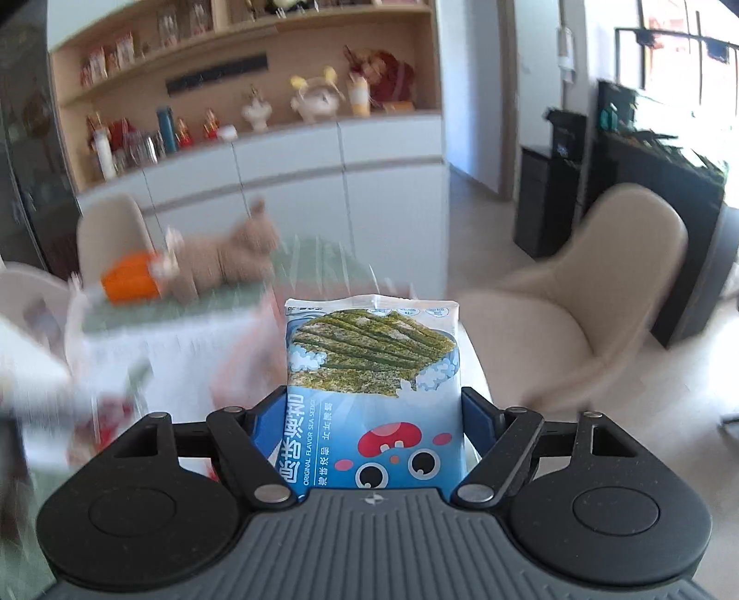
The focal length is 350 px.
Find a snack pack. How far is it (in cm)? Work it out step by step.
Pixel: (373, 417)
Opposite edges: (288, 395), (460, 396)
Size in the image = √((460 − 288)² + (396 − 395)²) = 172 px
Real size ≈ 6.5 cm
Depth = focal length × real size ÷ size in the image = 350 × 6.5 ÷ 172 = 13.2 cm
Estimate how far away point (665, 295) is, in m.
1.342
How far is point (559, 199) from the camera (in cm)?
185.2
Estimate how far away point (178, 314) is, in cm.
56.0
